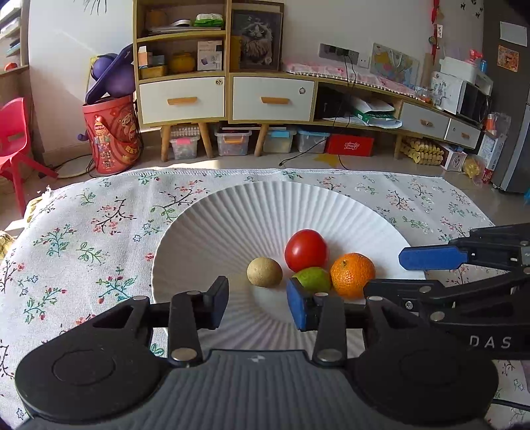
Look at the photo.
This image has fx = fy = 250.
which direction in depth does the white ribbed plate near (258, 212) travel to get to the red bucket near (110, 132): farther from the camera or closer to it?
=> farther
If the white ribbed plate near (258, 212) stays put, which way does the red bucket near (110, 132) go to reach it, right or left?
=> right
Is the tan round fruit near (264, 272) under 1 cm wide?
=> nope
